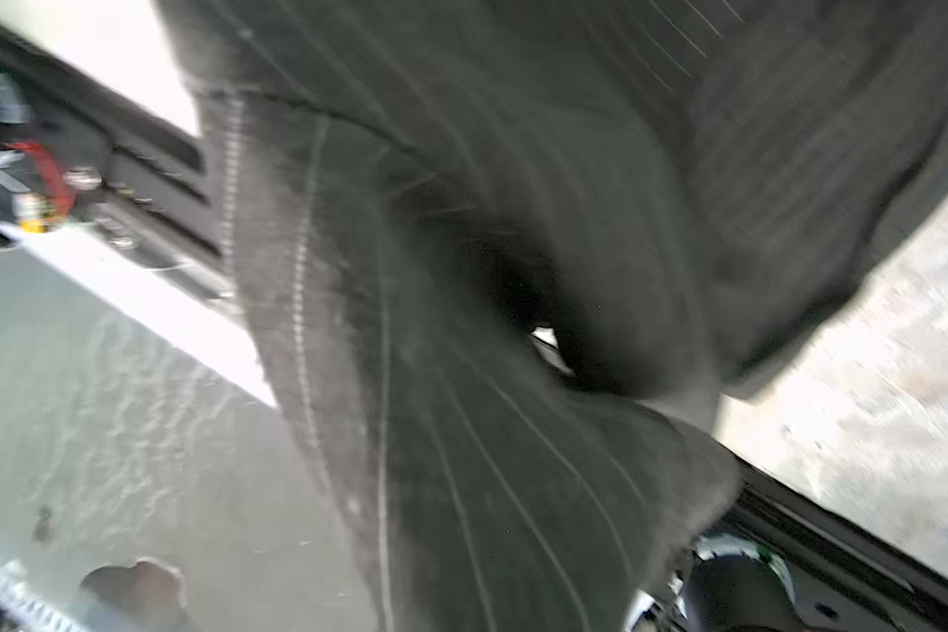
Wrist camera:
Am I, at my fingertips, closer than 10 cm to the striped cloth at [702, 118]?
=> Nope
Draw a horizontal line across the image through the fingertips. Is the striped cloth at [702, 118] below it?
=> Nope
